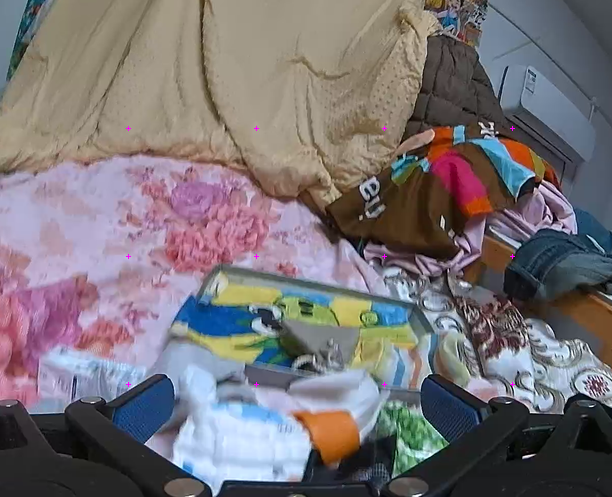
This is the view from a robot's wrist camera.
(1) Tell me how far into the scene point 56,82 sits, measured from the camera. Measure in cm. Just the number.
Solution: 82.1
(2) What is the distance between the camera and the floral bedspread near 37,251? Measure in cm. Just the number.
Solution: 40.6
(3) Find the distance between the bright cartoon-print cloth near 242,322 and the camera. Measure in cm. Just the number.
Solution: 52.2
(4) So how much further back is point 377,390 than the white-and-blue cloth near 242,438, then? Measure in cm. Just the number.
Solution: 14.8
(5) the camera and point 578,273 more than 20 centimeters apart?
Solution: yes
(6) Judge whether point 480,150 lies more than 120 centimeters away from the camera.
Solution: no
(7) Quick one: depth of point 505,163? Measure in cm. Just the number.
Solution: 75.6
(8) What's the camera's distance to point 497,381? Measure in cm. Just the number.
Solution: 46.0
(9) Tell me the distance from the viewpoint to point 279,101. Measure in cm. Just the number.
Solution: 106.1
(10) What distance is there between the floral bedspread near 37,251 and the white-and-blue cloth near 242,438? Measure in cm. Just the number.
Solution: 37.3
